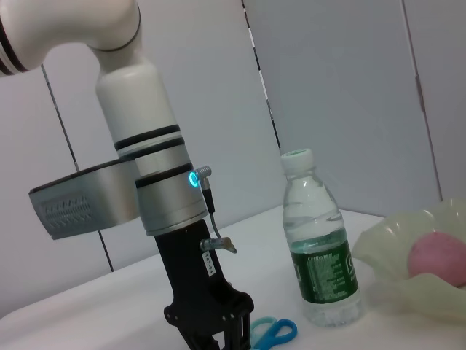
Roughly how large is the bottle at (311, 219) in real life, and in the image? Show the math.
Physical span ≈ 17.7 cm
Endpoints: (295, 151), (337, 325)
Apparent span = √((337 − 295)² + (325 − 151)²) = 179 px
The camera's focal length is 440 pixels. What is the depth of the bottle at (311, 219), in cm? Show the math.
Distance = focal length × physical span ÷ apparent span = 440 × 17.7 ÷ 179 = 43.5 cm
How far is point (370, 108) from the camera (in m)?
0.663
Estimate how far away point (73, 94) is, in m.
0.789
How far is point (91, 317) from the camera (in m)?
0.637
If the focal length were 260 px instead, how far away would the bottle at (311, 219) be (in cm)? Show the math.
Distance = focal length × physical span ÷ apparent span = 260 × 17.7 ÷ 179 = 25.7 cm
